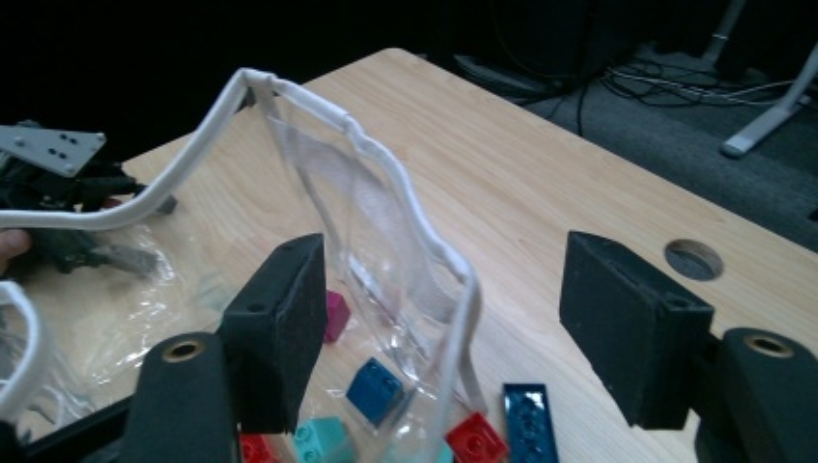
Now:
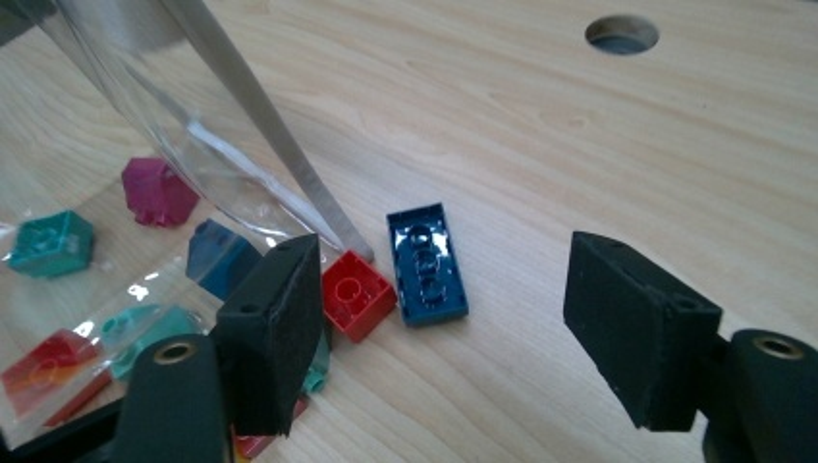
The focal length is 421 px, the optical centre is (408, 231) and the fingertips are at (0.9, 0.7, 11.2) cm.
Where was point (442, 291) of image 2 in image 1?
[542, 460]
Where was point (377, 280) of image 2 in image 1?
[494, 439]
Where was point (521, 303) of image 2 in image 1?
out of view
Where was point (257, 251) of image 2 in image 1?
[403, 389]
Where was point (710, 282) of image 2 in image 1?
out of view
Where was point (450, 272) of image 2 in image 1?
[548, 444]
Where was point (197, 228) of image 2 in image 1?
[364, 364]
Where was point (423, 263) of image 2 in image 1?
[528, 431]
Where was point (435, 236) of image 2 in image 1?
[538, 410]
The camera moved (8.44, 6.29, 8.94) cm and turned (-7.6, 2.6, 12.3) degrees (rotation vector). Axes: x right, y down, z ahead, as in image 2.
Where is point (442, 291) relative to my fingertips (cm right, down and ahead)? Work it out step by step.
Match in image 1: (542, 460)
Lens distortion: small
With the camera's turn undone = (542, 460) rotated by (7.6, -2.6, -12.3) degrees = (551, 361)
Parallax in x = 551 - 442 = 109 px
Pixels from centre = 551 - 408 = 143 px
Depth = (focal length * move right - pixels from centre * move ahead) / parallax = (421 * 8.44 - 143 * 8.94) / 109 = (3553.24 - 1278.42) / 109 = 2274.82 / 109 = 20.9 cm
Right of the camera = (x - centre x) * depth / focal length = (442 - 408) * 20.9 / 421 = 1.7 cm
Down from the camera = (y - centre y) * depth / focal length = (291 - 231) * 20.9 / 421 = 3.0 cm
Offset = (right, down, depth) - fingertips = (1.7, 3.0, 20.9) - (0.9, 0.7, 11.2) = (0.8, 2.3, 9.7) cm
If I closed now, would that point be between the fingertips? no
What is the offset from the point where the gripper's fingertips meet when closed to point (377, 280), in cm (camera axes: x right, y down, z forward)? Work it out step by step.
Match in image 1: (494, 439)
Lens distortion: small
With the camera's turn undone = (494, 439) rotated by (7.6, -2.6, -12.3) degrees = (504, 353)
Parallax in x = 504 - 377 = 127 px
Pixels from centre = 504 - 408 = 96 px
Depth = (focal length * move right - pixels from centre * move ahead) / parallax = (421 * 8.44 - 96 * 8.94) / 127 = (3553.24 - 858.24) / 127 = 2695 / 127 = 21.2 cm
Right of the camera = (x - centre x) * depth / focal length = (377 - 408) * 21.2 / 421 = -1.6 cm
Down from the camera = (y - centre y) * depth / focal length = (280 - 231) * 21.2 / 421 = 2.5 cm
Offset = (right, down, depth) - fingertips = (-1.6, 2.5, 21.2) - (0.9, 0.7, 11.2) = (-2.5, 1.8, 10.0) cm
If I closed now, would that point be between the fingertips? no
